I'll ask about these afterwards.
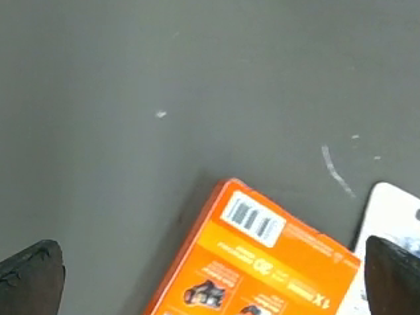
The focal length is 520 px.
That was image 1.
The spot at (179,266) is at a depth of 11 in.
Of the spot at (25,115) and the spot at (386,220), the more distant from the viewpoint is the spot at (386,220).
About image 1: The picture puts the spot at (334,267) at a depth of 12 in.
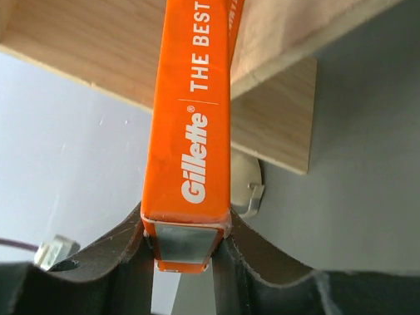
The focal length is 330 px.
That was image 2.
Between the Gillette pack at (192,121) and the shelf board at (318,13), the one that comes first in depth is the Gillette pack.
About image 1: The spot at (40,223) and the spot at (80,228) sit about 1 in from each other.
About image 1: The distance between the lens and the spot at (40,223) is 11 in.
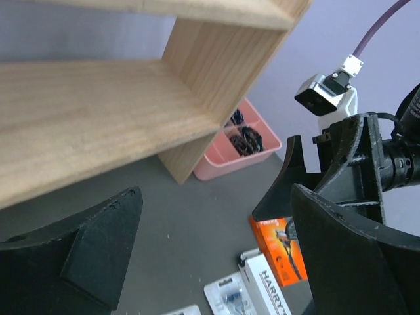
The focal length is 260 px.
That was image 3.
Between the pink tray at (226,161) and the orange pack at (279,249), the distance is 10 in.
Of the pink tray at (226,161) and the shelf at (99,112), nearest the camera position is the shelf.
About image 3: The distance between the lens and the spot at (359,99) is 28 in.
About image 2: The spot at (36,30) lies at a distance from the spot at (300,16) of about 10 in.
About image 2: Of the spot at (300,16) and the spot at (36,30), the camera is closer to the spot at (300,16).
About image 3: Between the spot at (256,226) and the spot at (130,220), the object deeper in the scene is the spot at (256,226).
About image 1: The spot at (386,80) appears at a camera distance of 14 in.
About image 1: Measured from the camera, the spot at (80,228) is 12 in away.
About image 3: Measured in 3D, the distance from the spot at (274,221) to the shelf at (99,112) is 20 in.
